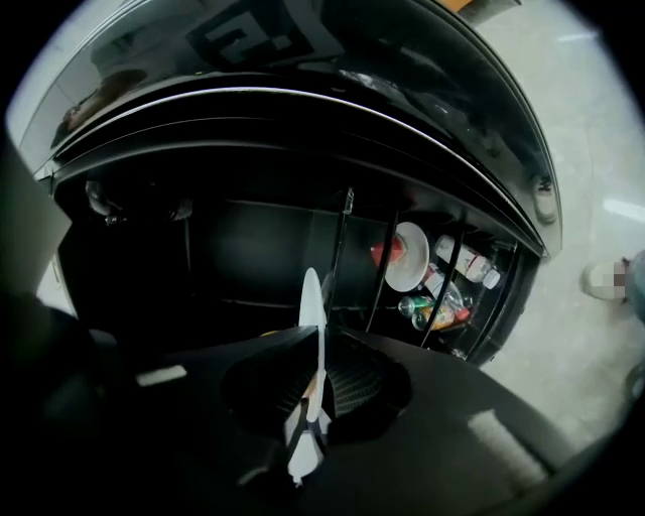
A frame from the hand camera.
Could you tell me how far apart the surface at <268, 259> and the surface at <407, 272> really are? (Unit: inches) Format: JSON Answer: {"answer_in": 12.5}
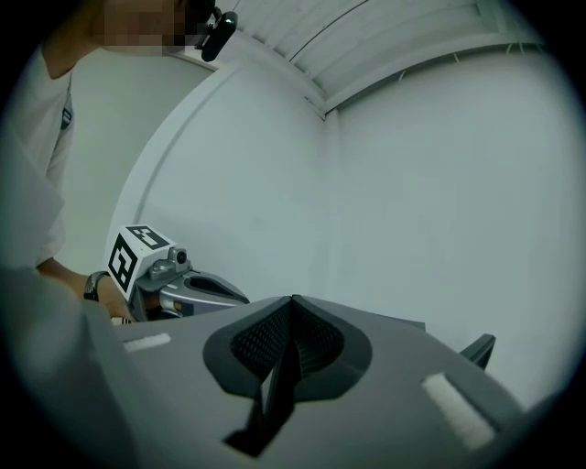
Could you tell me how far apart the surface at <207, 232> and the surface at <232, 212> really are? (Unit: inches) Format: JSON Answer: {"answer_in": 5.2}
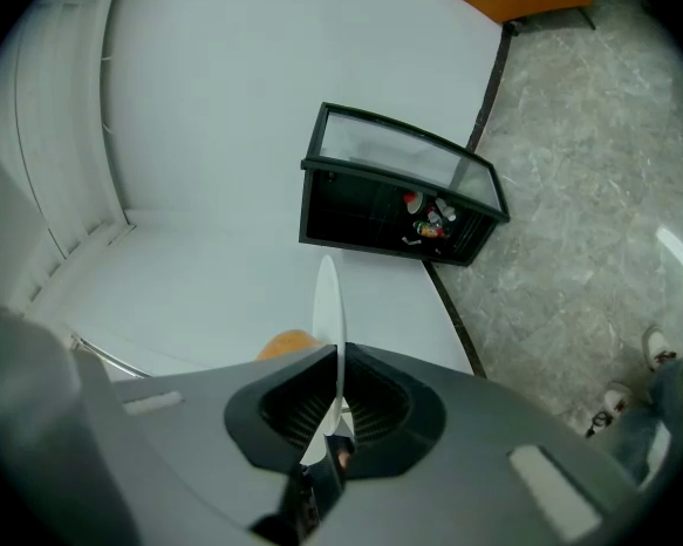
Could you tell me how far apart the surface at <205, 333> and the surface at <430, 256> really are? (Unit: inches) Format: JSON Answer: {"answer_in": 45.4}
